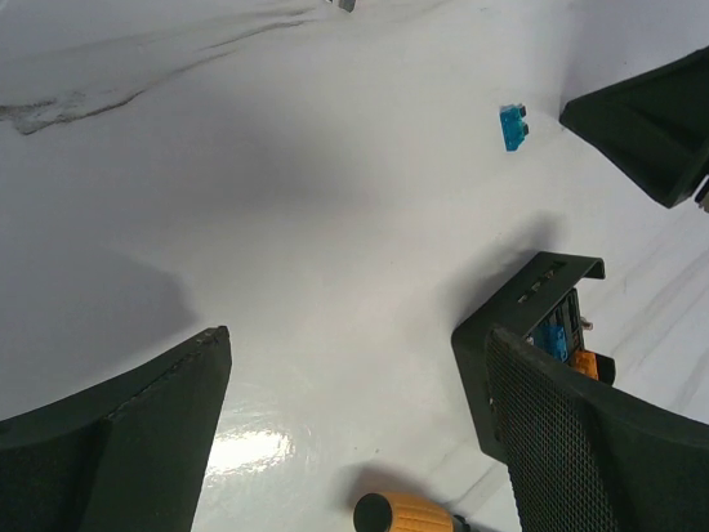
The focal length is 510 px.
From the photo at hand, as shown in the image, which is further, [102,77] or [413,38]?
[413,38]

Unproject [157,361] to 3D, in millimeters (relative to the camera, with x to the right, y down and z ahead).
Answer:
(-44, 21, 113)

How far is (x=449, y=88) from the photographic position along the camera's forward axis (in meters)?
0.215

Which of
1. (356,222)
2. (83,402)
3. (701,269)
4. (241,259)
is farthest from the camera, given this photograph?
(701,269)

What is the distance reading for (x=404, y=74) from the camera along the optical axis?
198 mm

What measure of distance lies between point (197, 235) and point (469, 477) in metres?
0.200

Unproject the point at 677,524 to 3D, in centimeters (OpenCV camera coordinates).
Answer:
(3.9, 3.2, 6.0)

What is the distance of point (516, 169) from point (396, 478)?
0.161 meters

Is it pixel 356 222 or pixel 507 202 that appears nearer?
pixel 356 222

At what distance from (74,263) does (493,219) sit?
0.184 metres

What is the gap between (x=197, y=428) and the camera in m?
0.122

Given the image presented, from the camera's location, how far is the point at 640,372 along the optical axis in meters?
0.401

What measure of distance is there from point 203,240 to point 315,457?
98mm

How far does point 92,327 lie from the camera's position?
0.140m

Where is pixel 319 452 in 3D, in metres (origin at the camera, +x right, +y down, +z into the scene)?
(-0.014, 0.074, 0.198)

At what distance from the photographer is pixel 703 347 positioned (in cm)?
49.9

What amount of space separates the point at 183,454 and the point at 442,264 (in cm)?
14.7

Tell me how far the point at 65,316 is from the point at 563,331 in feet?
0.710

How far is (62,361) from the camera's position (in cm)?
13.7

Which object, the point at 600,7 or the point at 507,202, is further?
the point at 600,7

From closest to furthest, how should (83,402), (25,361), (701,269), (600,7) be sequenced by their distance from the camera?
(83,402), (25,361), (600,7), (701,269)

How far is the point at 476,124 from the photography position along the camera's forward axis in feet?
0.754

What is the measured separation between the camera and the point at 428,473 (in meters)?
0.244
